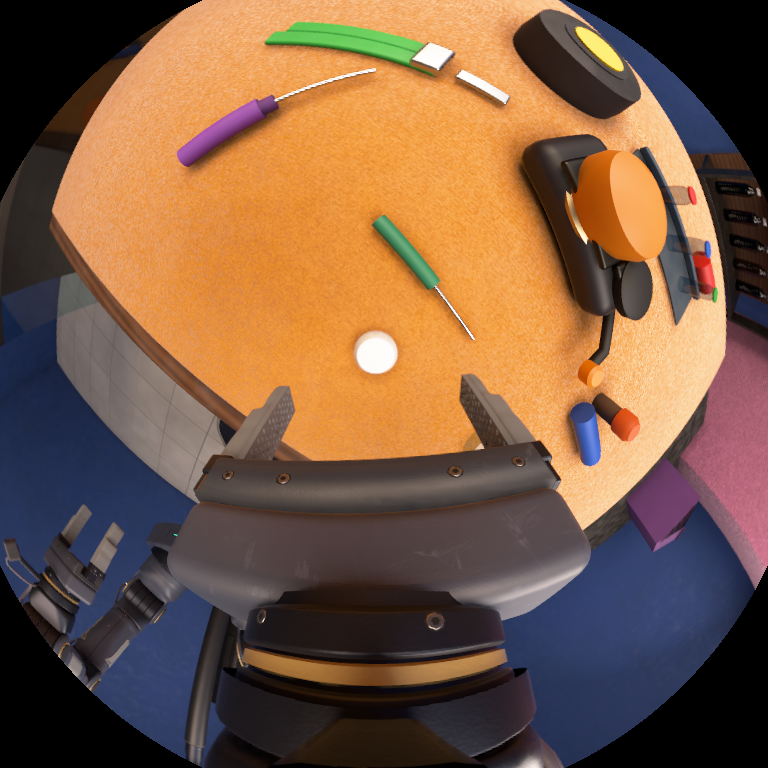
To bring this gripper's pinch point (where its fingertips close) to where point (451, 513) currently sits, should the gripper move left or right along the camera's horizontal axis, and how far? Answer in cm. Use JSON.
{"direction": "right", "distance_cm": 2.2}

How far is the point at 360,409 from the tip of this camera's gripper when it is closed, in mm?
132

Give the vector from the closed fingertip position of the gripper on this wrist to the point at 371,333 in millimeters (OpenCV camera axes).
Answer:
(-7, -55, 81)

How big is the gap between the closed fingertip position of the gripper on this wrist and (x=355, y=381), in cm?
11.5

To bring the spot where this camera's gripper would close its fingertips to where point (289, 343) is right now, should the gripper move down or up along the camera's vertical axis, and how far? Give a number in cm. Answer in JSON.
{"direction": "up", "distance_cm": 4.9}

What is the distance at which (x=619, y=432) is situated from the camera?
0.24m

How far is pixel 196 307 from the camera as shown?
0.751 feet

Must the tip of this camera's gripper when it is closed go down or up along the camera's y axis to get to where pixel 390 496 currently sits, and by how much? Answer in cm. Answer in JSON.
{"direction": "down", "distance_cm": 2.3}

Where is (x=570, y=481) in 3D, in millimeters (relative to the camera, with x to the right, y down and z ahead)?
(365, 191, 382)

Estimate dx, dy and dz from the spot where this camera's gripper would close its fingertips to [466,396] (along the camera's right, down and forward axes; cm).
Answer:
(5.6, 0.2, -1.4)

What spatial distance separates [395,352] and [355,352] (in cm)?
3.9

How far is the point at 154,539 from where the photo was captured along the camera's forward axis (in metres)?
0.40

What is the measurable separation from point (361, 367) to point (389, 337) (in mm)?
41

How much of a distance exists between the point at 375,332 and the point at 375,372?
4.0cm

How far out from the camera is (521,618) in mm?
1205

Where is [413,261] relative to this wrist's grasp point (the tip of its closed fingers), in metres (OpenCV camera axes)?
(0.032, -0.115, 0.045)

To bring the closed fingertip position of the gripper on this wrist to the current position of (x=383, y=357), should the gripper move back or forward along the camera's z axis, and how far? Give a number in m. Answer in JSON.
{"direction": "forward", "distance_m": 0.084}

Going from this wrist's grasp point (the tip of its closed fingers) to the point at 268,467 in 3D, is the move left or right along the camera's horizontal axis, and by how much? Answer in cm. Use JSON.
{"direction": "left", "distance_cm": 3.1}

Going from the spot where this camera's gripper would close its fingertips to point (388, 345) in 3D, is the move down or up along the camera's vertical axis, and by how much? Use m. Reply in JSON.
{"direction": "up", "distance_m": 0.043}

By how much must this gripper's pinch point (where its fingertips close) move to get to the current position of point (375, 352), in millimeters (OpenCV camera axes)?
(-3, -36, 81)
